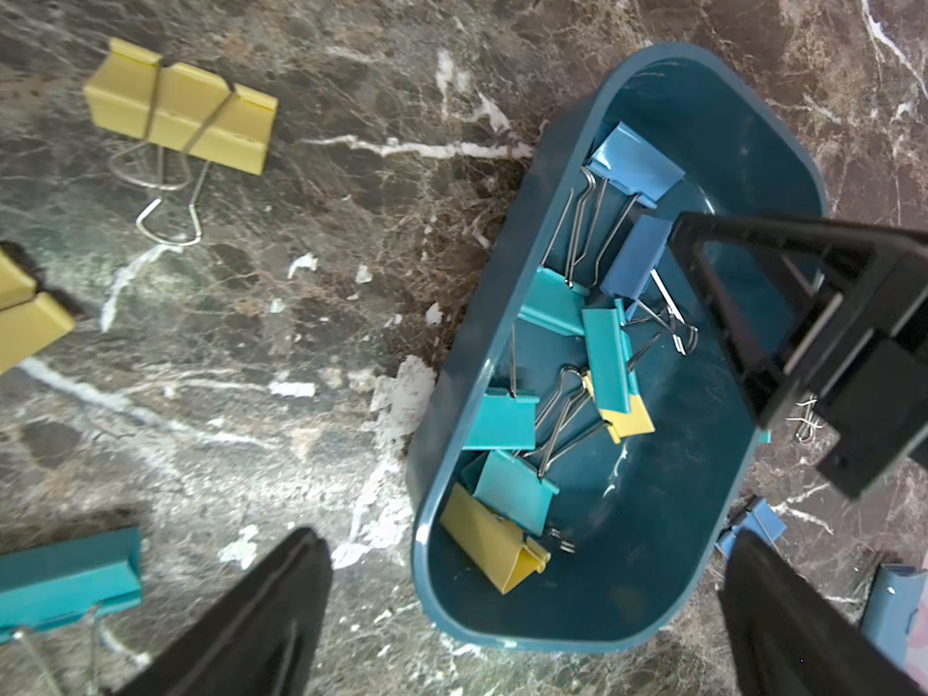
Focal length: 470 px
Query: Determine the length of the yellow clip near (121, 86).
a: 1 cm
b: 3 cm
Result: b
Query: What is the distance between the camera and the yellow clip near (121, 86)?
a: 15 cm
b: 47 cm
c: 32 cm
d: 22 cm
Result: a
